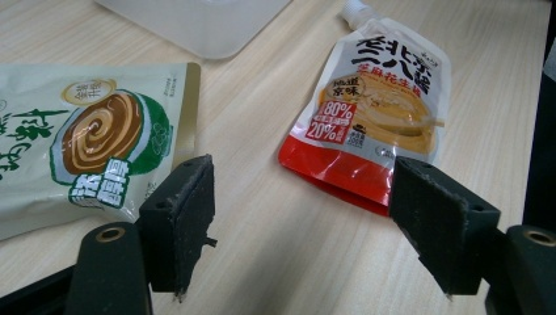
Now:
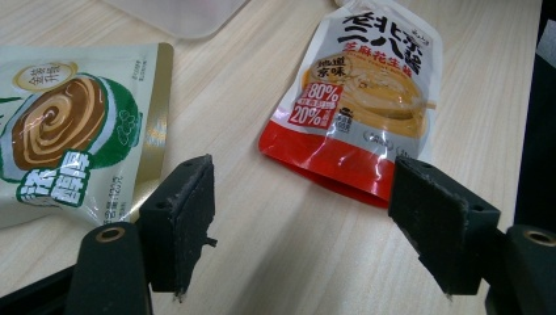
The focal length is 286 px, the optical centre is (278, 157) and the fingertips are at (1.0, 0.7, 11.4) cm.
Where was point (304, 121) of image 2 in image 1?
[320, 136]
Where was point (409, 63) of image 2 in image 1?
[419, 84]
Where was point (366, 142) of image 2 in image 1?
[378, 157]
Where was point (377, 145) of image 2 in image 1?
[388, 159]
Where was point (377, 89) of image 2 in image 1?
[388, 108]
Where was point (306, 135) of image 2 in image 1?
[322, 149]
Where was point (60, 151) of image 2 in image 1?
[104, 159]
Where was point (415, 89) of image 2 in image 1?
[424, 108]
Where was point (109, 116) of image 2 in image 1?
[145, 128]
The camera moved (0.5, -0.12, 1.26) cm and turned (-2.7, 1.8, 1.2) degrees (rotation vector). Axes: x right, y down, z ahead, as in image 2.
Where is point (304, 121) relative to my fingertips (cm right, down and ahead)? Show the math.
Match in image 1: (320, 136)
Lens distortion: small
Corrected for the turn = (320, 136) rotated by (2.7, -1.8, -1.2) degrees = (310, 122)
Parallax in x = 310 - 304 = 6 px, too small to triangulate
Depth by eye ≈ 15.4 cm
Right of the camera = (x - centre x) × depth / focal length = (304 - 278) × 15.4 / 286 = 1.4 cm
Down from the camera = (y - centre y) × depth / focal length = (121 - 157) × 15.4 / 286 = -1.9 cm
From the fingertips = (right, down, depth) - fingertips = (1.4, -1.9, 15.4) - (1.0, 0.7, 11.4) = (0.4, -2.6, 4.0) cm
Would closing now pinch that exact spot? no
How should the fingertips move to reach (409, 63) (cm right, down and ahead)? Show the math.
Match in image 1: (419, 84)
Lens distortion: small
Corrected for the turn = (419, 84) rotated by (2.7, -1.8, -1.2) degrees = (408, 68)
Parallax in y = 68 - 63 = 5 px, too small to triangulate
Depth by eye ≈ 17.9 cm
Right of the camera ≈ 8.3 cm
Down from the camera ≈ -6.0 cm
From the fingertips = (right, down, depth) - fingertips = (8.3, -6.0, 17.9) - (1.0, 0.7, 11.4) = (7.3, -6.7, 6.5) cm
Would closing now pinch that exact spot? no
